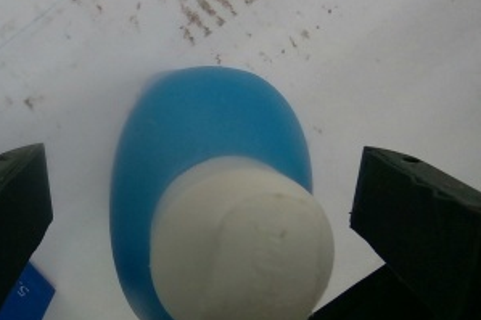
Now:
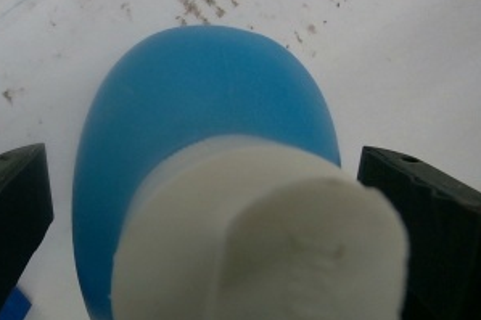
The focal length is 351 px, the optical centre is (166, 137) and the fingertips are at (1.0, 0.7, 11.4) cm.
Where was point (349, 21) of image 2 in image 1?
[340, 26]
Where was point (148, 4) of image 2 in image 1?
[154, 15]
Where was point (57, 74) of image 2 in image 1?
[72, 83]
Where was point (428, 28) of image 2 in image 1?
[414, 30]
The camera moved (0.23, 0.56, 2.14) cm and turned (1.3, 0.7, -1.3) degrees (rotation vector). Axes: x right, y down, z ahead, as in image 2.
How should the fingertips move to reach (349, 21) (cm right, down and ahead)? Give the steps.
Same point in image 1: (340, 26)
Lens distortion: small
With the camera's turn undone = (340, 26) rotated by (-1.3, -0.7, 1.3) degrees = (336, 39)
Disparity in y = 39 − 21 = 18 px
Pixels from centre = 39 − 137 = -98 px
Depth = (focal length × move down − pixels from centre × move ahead) ÷ disparity = (351 × 0.56 − (-98) × 2.14) ÷ 18 = (196.56 − (-209.72)) ÷ 18 = 406.28 ÷ 18 = 22.6 cm
Right of the camera ≈ 12.0 cm
Down from the camera ≈ -7.5 cm
From the fingertips = (right, down, depth) − fingertips = (12.0, -7.5, 22.6) − (1.0, 0.7, 11.4) = (11.0, -8.2, 11.2) cm
Between the fingers? no
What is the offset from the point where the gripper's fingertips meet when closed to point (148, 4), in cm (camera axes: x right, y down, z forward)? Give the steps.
Same point in image 1: (154, 15)
Lens distortion: small
With the camera's turn undone = (154, 15) rotated by (-1.3, -0.7, 1.3) degrees = (152, 24)
Disparity in y = 24 − 4 = 20 px
Pixels from centre = 24 − 137 = -113 px
Depth = (focal length × move down − pixels from centre × move ahead) ÷ disparity = (351 × 0.56 − (-113) × 2.14) ÷ 20 = (196.56 − (-241.82)) ÷ 20 = 438.38 ÷ 20 = 21.9 cm
Right of the camera = (x − centre x) × depth ÷ focal length = (148 − 166) × 21.9 ÷ 351 = -1.1 cm
Down from the camera = (y − centre y) × depth ÷ focal length = (4 − 137) × 21.9 ÷ 351 = -8.3 cm
From the fingertips = (right, down, depth) − fingertips = (-1.1, -8.3, 21.9) − (1.0, 0.7, 11.4) = (-2.1, -9.0, 10.5) cm
Between the fingers? no
